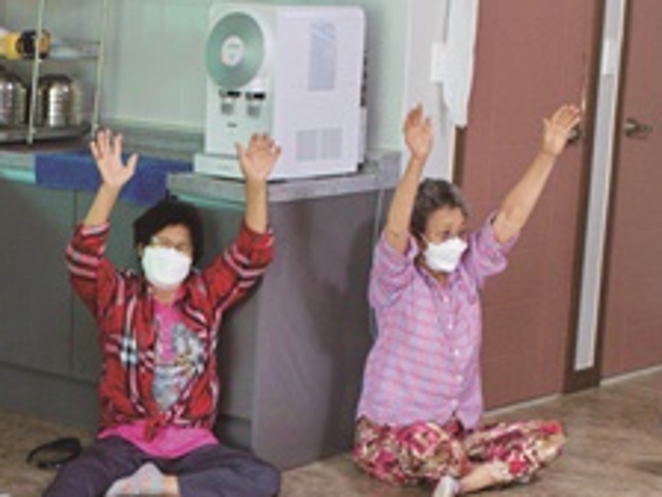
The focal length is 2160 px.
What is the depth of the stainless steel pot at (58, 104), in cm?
707.4
